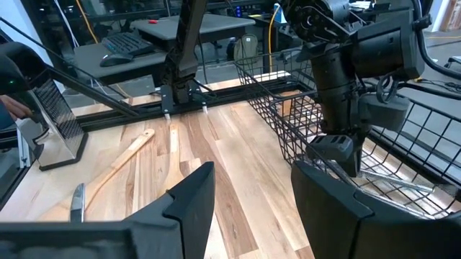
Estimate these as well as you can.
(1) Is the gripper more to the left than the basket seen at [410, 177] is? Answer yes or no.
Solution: Yes.
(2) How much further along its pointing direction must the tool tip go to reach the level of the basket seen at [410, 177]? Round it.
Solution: 10 inches.
